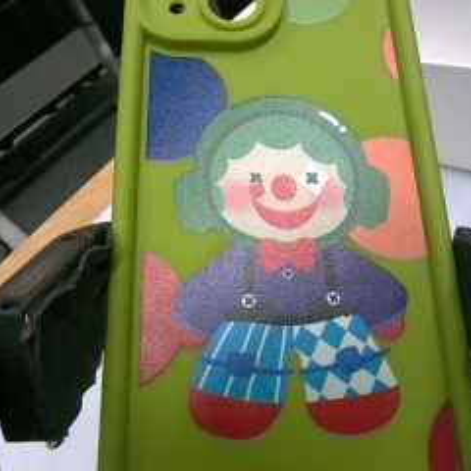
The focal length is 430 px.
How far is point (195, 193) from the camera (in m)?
0.09
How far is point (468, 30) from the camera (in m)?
0.34
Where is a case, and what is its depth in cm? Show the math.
Pixel: (289, 366)
Edge pixels: (115, 235), (449, 233)
Apparent span = sqrt((449 - 115)**2 + (235 - 233)**2) = 334 px
Actual span ~ 6.8 cm
Depth = focal length * actual span / apparent span = 430 * 6.8 / 334 = 8.8 cm
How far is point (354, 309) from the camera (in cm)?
8.4
